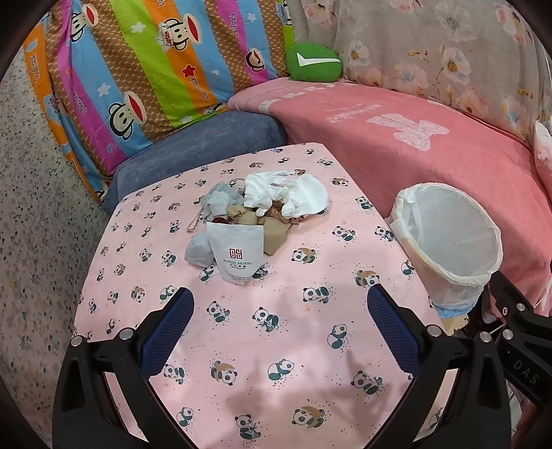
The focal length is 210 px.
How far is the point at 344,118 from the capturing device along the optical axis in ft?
1.876

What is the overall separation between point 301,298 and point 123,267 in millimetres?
368

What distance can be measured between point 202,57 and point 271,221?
959 millimetres

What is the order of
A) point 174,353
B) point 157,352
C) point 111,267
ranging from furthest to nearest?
point 111,267 > point 174,353 > point 157,352

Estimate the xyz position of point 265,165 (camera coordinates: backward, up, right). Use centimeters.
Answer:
(-51.5, 15.2, -3.8)

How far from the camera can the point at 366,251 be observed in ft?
0.998

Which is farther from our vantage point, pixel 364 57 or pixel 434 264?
pixel 364 57

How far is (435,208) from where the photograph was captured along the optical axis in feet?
1.291

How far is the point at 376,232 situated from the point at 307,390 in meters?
0.258

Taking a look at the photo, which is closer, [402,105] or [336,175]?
[336,175]

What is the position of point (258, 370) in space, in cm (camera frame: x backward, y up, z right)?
(-21.1, -17.2, -2.6)

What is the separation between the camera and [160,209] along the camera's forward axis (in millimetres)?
467

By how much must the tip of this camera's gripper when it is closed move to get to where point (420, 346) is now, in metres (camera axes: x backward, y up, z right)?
(0.073, -0.011, 0.053)

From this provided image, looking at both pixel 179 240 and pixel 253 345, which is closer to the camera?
pixel 253 345

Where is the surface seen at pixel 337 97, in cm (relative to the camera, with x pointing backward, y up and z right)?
(-76.3, 55.0, 24.2)

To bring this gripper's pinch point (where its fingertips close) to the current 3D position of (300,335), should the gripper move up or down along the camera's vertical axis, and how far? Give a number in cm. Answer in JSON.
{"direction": "down", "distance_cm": 9.9}

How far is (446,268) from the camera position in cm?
41.7

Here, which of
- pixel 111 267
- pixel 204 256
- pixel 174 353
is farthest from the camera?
pixel 111 267

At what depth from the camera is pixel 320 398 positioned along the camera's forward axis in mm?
178

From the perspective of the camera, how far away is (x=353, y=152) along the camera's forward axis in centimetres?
56.3

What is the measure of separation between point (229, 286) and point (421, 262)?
0.290 metres

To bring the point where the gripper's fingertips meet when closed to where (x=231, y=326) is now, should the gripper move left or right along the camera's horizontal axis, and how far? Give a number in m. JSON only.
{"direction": "left", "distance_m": 0.065}

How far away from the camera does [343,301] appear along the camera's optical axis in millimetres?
259

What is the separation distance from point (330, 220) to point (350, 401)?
28.3cm

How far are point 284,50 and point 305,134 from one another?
31.98 inches

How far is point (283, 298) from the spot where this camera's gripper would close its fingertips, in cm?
15.8

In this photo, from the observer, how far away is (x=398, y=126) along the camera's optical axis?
1.674 feet
